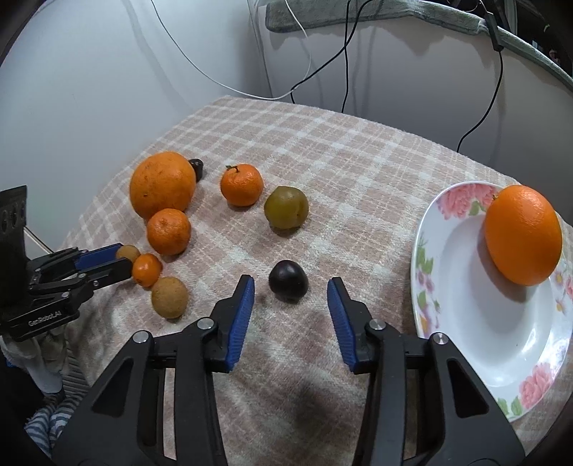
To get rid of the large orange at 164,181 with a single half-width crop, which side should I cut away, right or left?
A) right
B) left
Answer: B) left
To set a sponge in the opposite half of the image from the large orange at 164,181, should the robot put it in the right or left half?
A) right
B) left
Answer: A) right
